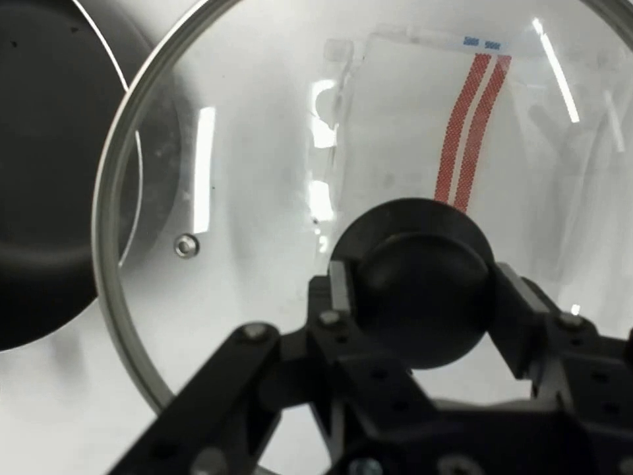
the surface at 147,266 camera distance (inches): 15.1
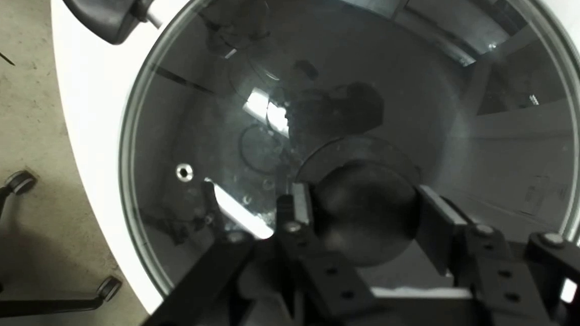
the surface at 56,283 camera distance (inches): 47.1
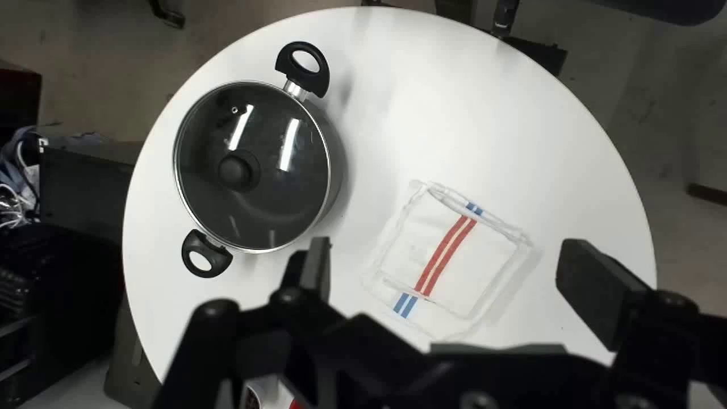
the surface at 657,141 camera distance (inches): 48.1
